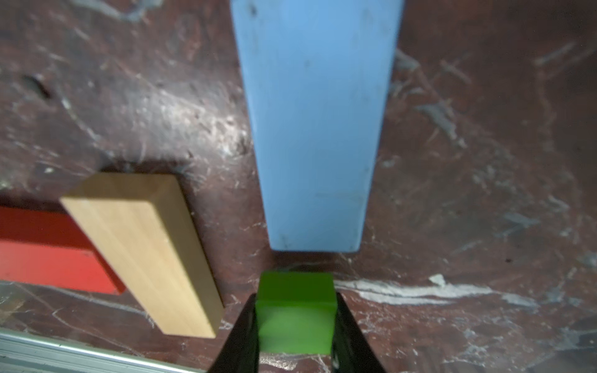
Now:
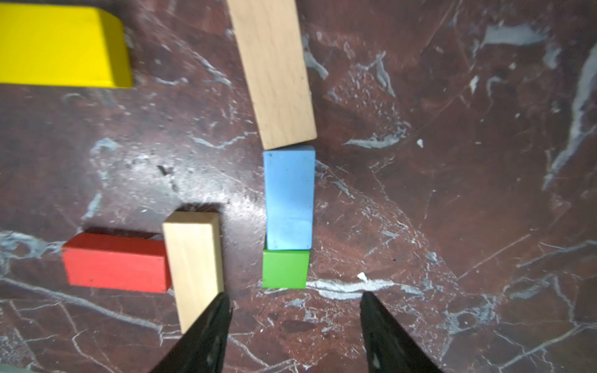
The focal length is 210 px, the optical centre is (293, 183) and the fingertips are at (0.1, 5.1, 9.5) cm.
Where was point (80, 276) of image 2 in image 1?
out of view
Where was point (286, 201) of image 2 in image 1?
[305, 168]
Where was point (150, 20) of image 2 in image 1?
out of view
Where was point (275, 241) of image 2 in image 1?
[285, 238]
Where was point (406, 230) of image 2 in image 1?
[560, 213]
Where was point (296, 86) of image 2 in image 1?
out of view
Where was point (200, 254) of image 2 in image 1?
[151, 250]
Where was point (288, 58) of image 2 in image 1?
out of view
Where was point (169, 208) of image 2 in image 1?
[87, 166]
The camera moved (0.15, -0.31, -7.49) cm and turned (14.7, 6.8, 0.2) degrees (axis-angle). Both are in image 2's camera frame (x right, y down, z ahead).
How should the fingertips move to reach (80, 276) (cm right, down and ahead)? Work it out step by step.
Match in image 1: out of view, so can't triangulate
Estimated depth ≈ 13.7 cm
Right of the camera ≈ -14.0 cm
Down from the camera ≈ 5.7 cm
From the fingertips = (right, down, depth) - fingertips = (-14.0, 5.7, 13.7) - (0.1, 5.1, 9.5) = (-14.1, 0.6, 4.2) cm
Is that point where the fingertips would close? no
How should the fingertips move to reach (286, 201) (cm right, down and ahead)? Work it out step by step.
Match in image 1: (305, 168)
Lens distortion: small, but non-square pixels can throw off triangulation
Estimated depth ≈ 12.4 cm
Right of the camera = (x - centre x) * depth / focal length = (286 - 293) * 12.4 / 210 = -0.4 cm
Down from the camera = (y - centre y) * depth / focal length = (201 - 183) * 12.4 / 210 = 1.1 cm
From the fingertips = (right, down, depth) - fingertips = (-0.4, 1.1, 12.4) - (0.1, 5.1, 9.5) = (-0.5, -4.0, 2.9) cm
Is that point where the fingertips would close? no
